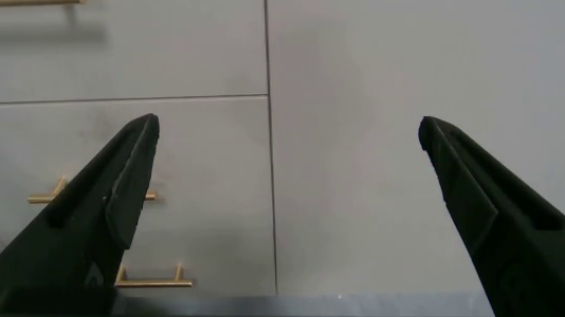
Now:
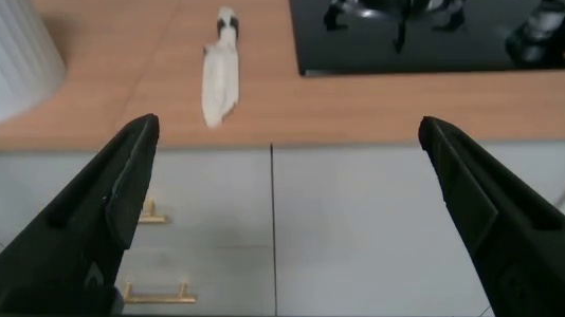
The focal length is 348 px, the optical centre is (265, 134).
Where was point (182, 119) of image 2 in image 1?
out of view
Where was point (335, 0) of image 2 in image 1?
out of view
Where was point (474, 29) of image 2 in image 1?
out of view
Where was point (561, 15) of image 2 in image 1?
out of view
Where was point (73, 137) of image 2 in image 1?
out of view
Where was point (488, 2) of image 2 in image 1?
out of view
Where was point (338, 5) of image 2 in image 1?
out of view
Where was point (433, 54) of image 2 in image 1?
out of view
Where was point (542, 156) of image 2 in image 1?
out of view
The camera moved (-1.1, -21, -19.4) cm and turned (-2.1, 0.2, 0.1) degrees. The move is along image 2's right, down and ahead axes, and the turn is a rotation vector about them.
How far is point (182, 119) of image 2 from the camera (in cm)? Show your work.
Match in image 1: out of view, so can't triangulate
Depth ~ 36.7 cm
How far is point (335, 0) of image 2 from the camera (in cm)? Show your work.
Match in image 1: out of view, so can't triangulate
Depth ~ 56.8 cm
